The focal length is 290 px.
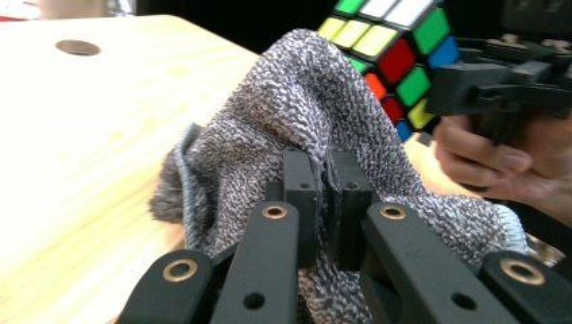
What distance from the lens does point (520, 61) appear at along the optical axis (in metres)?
0.183

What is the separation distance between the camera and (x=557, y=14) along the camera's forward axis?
0.174 metres

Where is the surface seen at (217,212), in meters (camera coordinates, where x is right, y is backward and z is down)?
(-0.033, -0.144, 0.025)

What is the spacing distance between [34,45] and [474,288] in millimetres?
447

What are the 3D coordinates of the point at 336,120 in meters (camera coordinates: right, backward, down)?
(0.021, -0.123, -0.017)

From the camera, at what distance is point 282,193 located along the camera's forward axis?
0.093 meters

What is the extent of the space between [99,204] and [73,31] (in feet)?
1.038

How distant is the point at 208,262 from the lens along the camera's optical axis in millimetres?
61

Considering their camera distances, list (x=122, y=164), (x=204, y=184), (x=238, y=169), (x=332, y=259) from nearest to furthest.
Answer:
(x=332, y=259)
(x=238, y=169)
(x=204, y=184)
(x=122, y=164)

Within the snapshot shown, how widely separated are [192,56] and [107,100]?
0.181 metres

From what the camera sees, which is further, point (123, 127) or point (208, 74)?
point (208, 74)

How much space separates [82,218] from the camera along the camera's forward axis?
18.4 centimetres

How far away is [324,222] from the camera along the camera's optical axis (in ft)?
0.315

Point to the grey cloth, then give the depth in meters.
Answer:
(290, 122), 0.109 meters

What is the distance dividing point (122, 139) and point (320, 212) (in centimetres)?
22.1

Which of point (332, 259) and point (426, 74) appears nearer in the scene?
point (332, 259)

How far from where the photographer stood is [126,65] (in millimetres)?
354

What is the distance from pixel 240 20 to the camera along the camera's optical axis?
1.213 m
